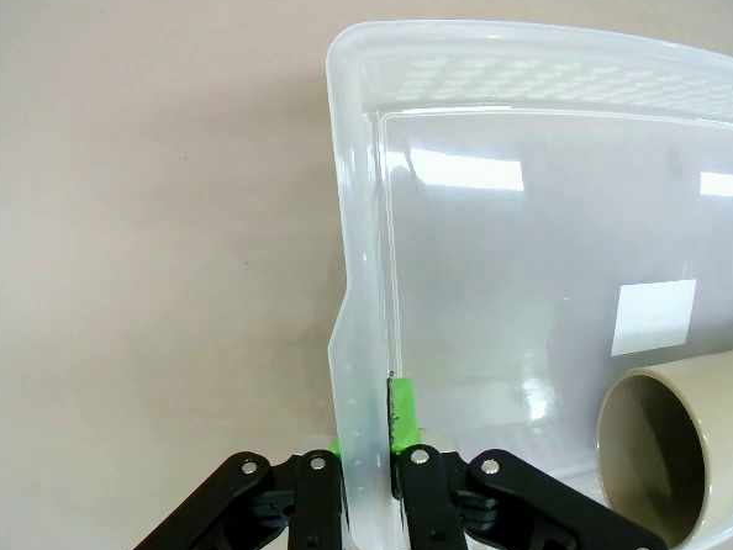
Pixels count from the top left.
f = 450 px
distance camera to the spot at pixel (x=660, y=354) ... 18.7 centimeters.
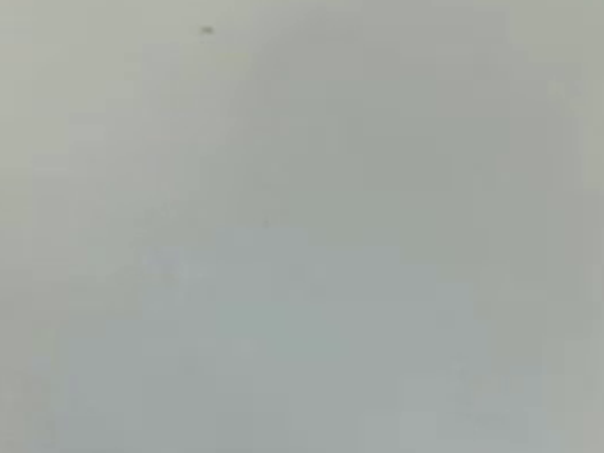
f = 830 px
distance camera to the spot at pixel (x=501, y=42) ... 31.2 centimeters.
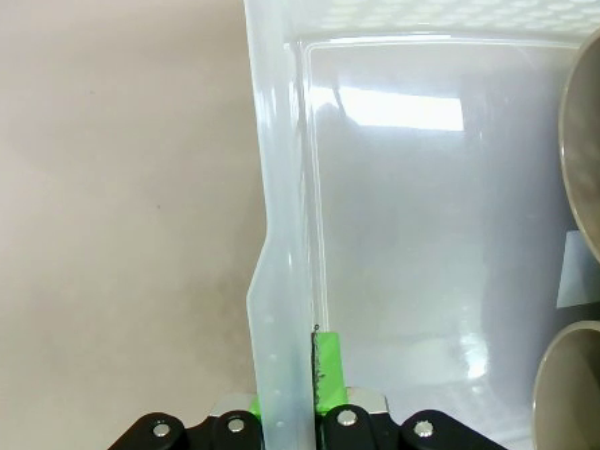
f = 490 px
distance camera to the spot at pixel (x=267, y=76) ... 10.3 centimeters.
